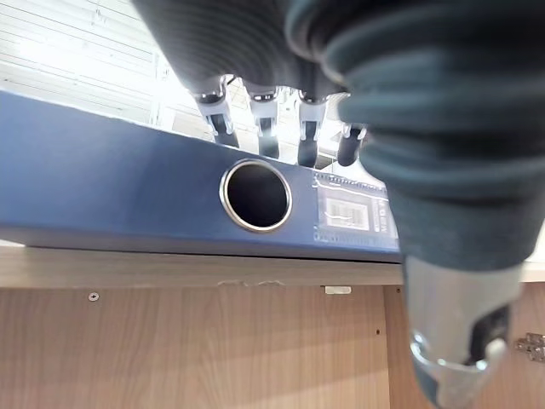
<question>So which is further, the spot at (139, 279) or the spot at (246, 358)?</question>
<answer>spot at (246, 358)</answer>
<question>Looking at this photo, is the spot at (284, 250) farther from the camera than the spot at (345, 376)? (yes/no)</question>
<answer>no</answer>
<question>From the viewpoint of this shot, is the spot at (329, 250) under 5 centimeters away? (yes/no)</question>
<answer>no</answer>
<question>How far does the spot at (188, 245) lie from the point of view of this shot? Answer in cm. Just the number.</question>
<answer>8.8</answer>
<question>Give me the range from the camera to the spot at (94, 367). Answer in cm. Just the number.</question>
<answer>33.9</answer>
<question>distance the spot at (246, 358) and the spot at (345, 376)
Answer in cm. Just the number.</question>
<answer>21.9</answer>
